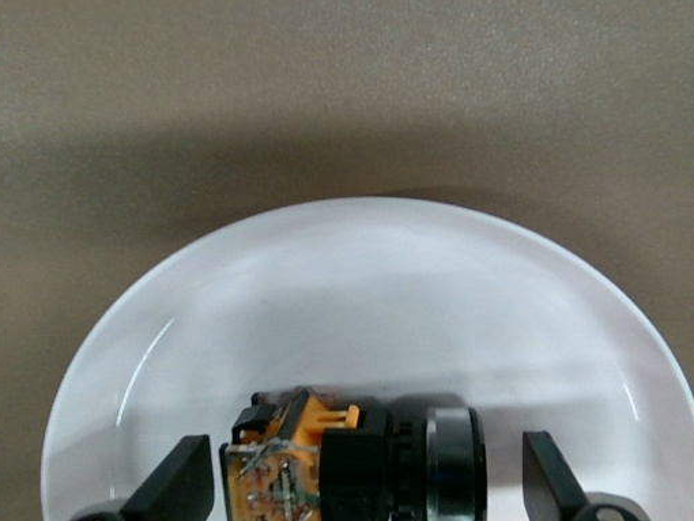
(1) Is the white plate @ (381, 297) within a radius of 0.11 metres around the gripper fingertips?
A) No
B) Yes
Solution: B) Yes
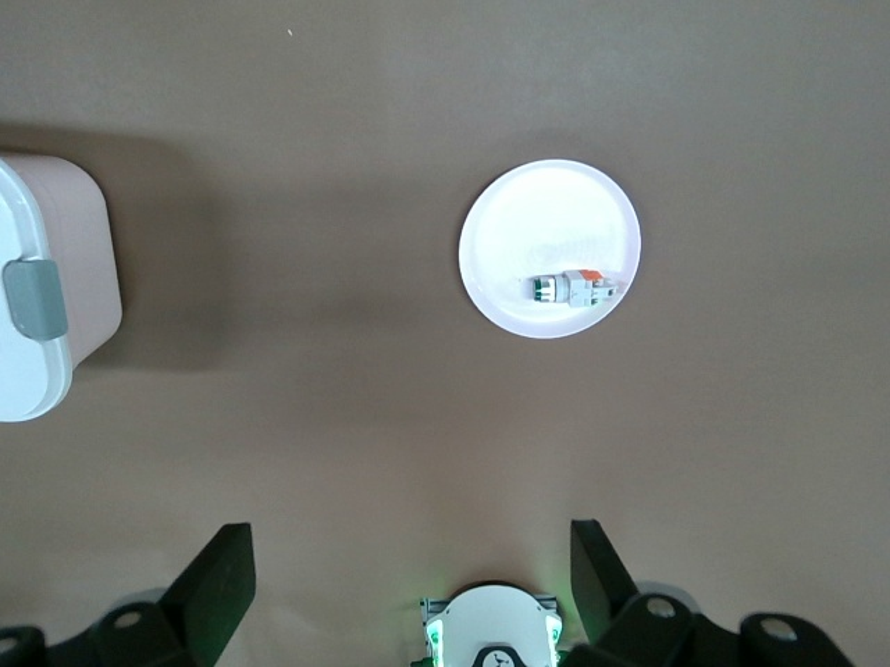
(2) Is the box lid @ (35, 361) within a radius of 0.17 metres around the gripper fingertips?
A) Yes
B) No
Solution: B) No
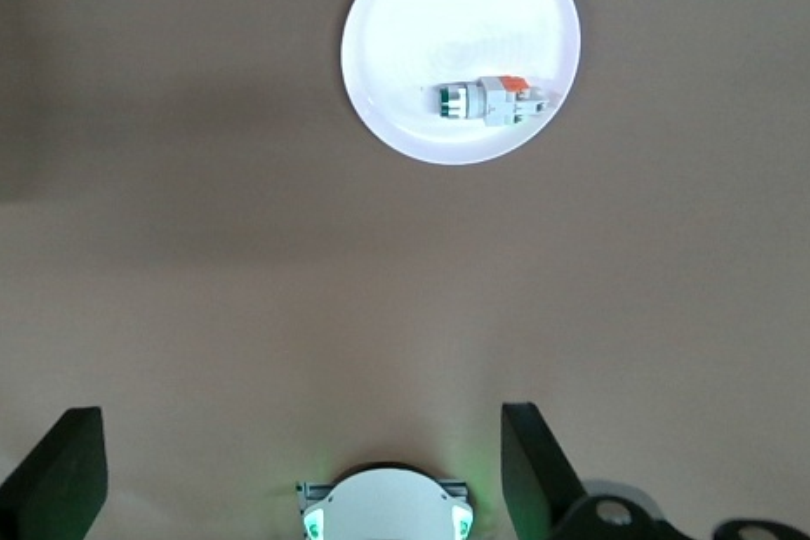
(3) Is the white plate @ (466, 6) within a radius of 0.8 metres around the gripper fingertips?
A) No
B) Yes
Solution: B) Yes
